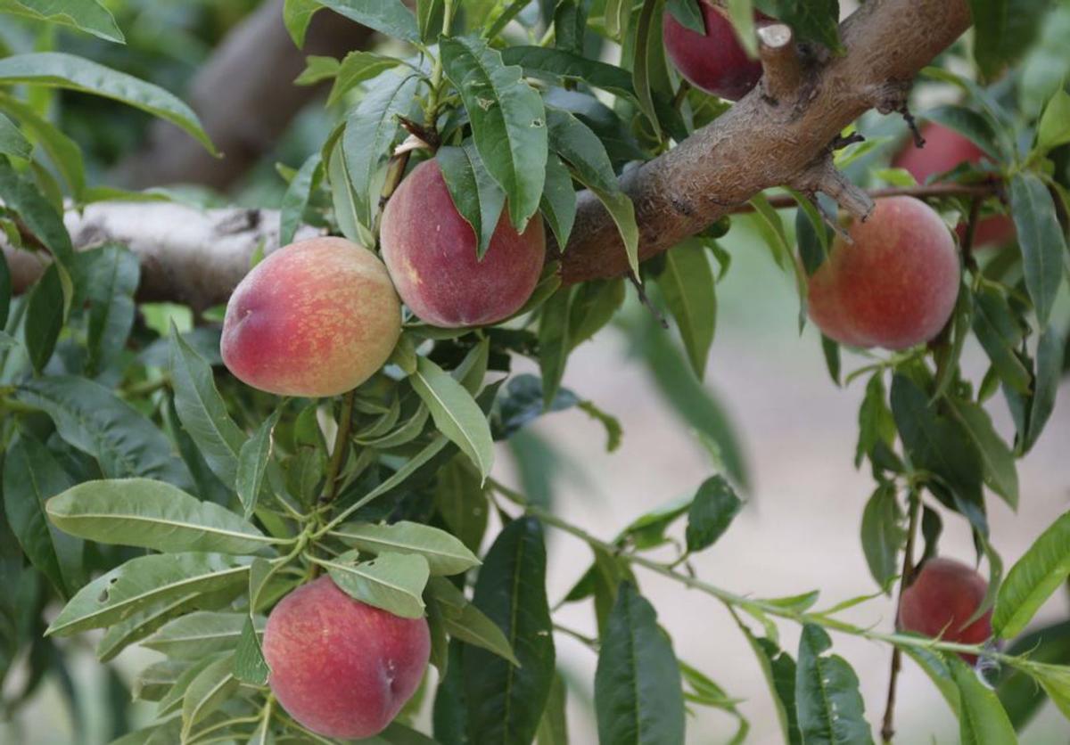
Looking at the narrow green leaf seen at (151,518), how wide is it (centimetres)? 2.7 centimetres
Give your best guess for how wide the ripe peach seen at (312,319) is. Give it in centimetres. 6.1 centimetres
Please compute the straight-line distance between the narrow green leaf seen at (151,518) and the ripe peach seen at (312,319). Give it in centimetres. 10.3 centimetres
